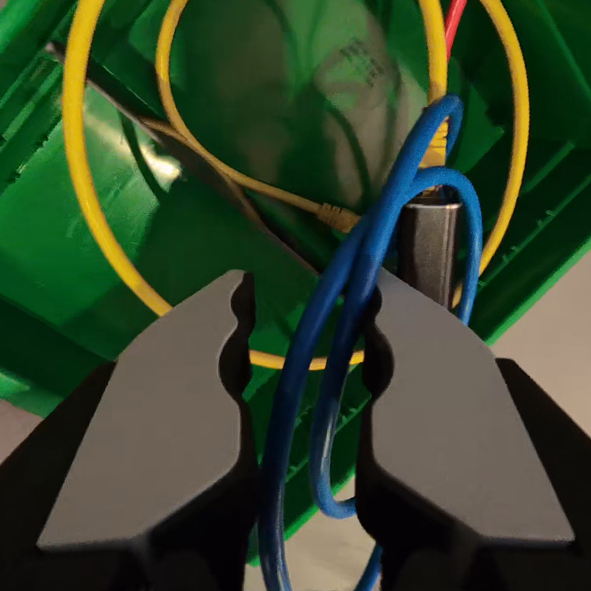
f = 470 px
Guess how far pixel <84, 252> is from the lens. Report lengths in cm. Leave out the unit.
25.9
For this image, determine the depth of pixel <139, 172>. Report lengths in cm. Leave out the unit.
25.0
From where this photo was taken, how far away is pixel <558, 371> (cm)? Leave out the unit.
38.1
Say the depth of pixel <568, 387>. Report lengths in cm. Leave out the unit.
39.1
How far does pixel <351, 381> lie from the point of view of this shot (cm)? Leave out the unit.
26.4
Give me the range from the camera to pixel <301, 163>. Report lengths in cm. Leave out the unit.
26.5
